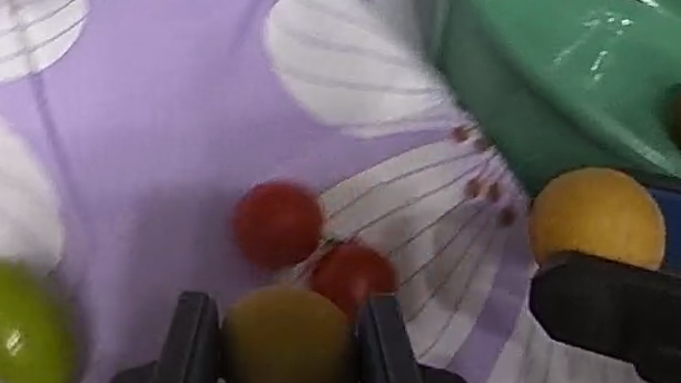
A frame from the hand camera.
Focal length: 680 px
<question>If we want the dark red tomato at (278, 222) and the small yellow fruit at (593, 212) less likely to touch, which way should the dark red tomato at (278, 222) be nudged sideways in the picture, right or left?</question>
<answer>Left</answer>
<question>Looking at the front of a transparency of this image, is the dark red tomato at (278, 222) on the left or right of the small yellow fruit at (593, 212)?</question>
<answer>Left</answer>
